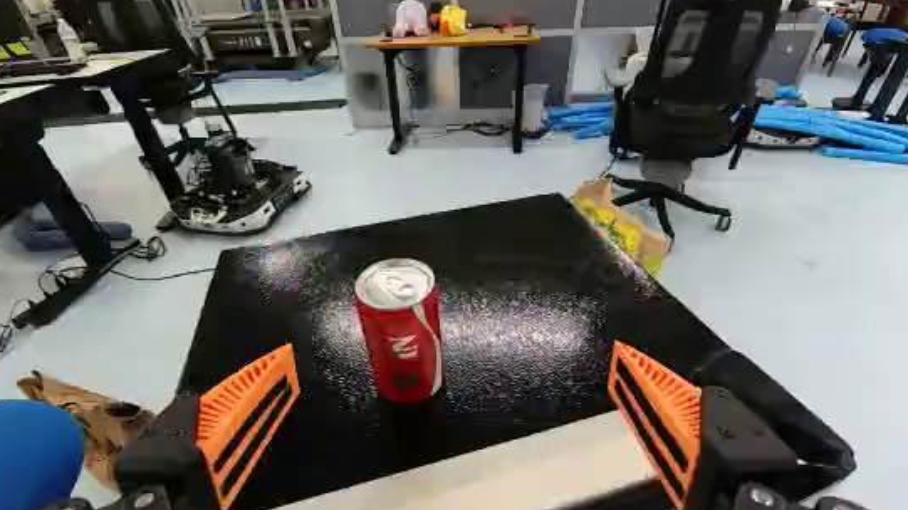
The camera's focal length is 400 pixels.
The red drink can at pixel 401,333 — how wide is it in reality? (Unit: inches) 2.1 inches
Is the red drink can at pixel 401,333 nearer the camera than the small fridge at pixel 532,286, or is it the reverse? the red drink can
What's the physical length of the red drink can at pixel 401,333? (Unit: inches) 4.3 inches
